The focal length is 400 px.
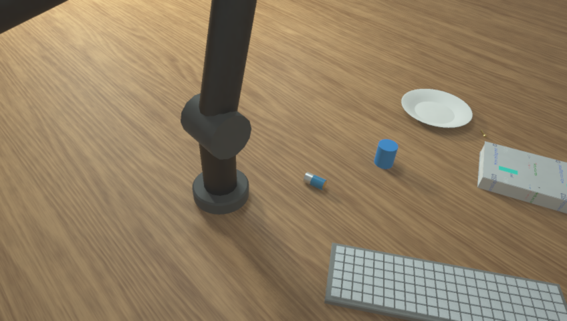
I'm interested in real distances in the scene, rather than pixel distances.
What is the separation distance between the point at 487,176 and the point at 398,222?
26.3 cm

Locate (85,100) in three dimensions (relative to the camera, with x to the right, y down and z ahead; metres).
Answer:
(-0.579, -0.175, 1.170)

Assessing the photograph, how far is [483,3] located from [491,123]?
1.078 m

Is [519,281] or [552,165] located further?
[552,165]

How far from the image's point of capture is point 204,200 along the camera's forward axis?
0.848 metres

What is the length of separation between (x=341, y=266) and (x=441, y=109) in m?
0.686

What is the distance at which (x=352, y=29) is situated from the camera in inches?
64.67

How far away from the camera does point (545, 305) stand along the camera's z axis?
2.353ft

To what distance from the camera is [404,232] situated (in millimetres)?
852

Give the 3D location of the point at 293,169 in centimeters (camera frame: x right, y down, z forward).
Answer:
(2.6, 2.2, 98.5)

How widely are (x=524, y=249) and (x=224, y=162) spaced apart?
0.648m

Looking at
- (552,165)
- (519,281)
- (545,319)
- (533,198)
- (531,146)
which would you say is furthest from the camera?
(531,146)

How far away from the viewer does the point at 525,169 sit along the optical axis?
3.186 feet

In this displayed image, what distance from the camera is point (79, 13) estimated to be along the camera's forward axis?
1.645m

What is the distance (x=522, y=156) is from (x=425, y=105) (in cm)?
31.8

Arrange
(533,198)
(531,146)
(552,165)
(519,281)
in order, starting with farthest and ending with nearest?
(531,146), (552,165), (533,198), (519,281)

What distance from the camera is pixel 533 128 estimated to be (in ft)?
3.822

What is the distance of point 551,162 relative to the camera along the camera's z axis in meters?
0.997

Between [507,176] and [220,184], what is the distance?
67.3 cm

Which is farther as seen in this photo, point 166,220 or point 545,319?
point 166,220

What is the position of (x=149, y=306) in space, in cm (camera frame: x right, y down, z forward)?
(-23.5, 25.6, 70.0)

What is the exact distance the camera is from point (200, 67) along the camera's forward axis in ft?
4.417

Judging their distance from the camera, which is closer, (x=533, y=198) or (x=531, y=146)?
(x=533, y=198)
